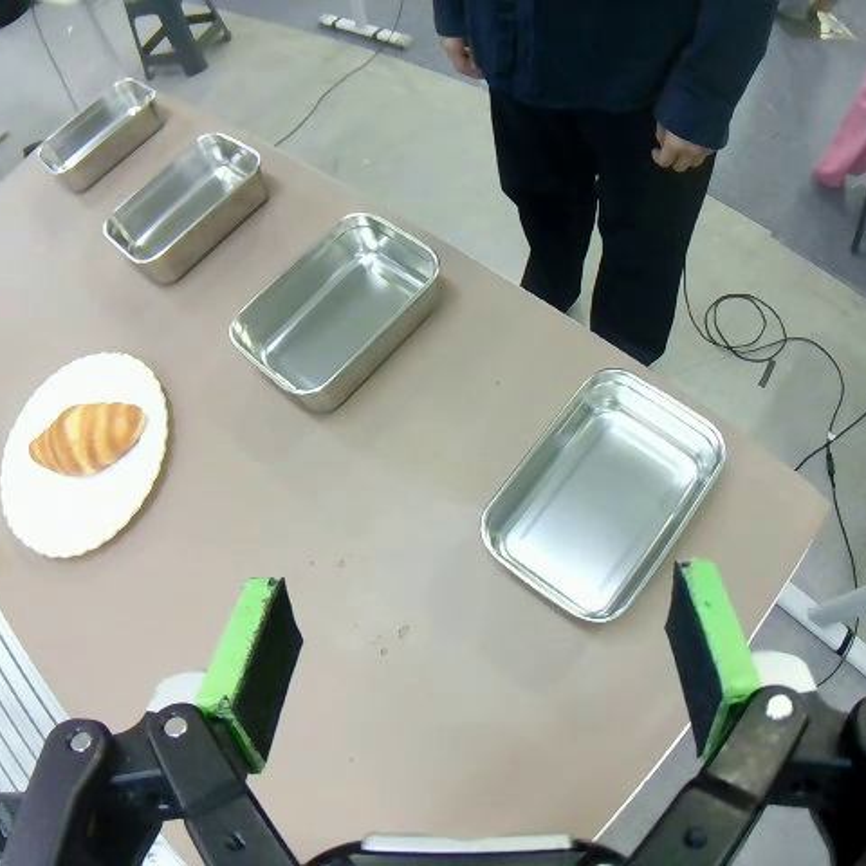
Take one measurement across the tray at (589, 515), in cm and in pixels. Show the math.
Real size ≈ 13.6 cm
Opposite edges: (538, 443), (671, 543)
Apparent size = √((671 - 538)² + (543 - 443)²) = 166 px
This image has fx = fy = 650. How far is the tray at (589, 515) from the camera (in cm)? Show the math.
Distance = focal length × real size / apparent size = 650 × 13.6 / 166 = 53.3 cm
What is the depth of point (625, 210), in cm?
100.5
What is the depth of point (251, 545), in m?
0.54
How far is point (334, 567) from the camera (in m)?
0.53
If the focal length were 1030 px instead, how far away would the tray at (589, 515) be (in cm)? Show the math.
Distance = focal length × real size / apparent size = 1030 × 13.6 / 166 = 84.4 cm
